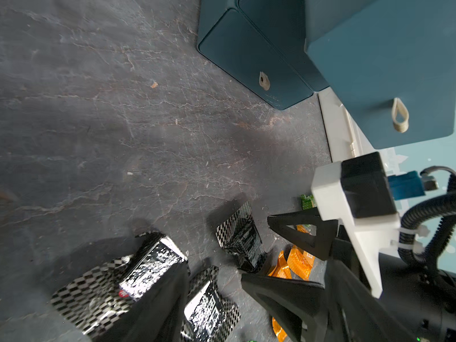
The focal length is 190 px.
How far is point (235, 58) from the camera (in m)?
0.259
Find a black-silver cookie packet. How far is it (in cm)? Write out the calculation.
Location: (238, 237)
Opposite edges: (220, 246), (259, 234)
Size in pixels = sqrt((259 - 220)^2 + (246 - 234)^2) = 41 px
Actual size: about 4.9 cm
Distance from the camera = focal length * actual size / size in pixels = 190 * 4.9 / 41 = 22.7 cm
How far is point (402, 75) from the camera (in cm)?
13.0
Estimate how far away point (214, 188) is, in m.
0.225
